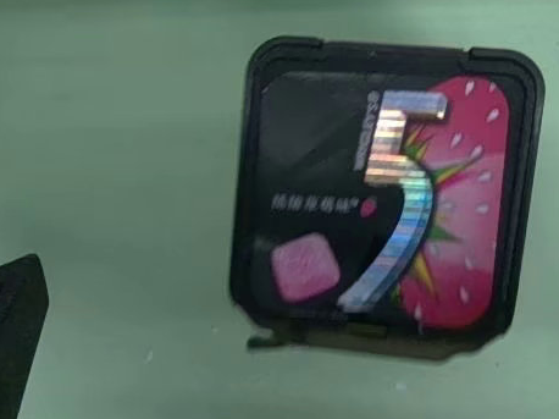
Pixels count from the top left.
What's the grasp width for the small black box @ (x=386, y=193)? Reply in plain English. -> The small black box @ (x=386, y=193) has a width of 4 centimeters.
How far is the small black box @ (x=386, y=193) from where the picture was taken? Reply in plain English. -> Along the camera's viewing axis, the small black box @ (x=386, y=193) is 11 centimeters out.
